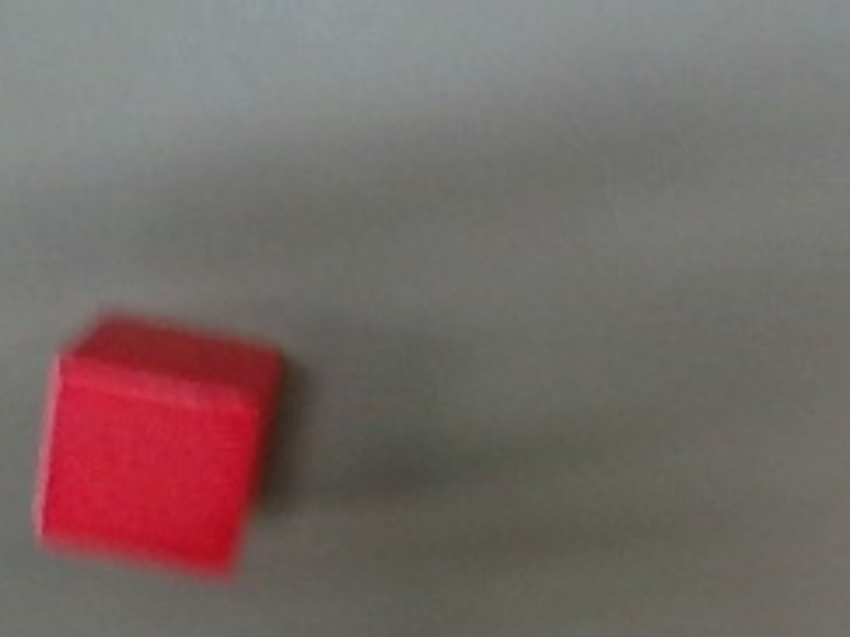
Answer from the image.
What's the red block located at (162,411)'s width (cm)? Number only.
5.1
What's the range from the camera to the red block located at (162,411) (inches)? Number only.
12.7
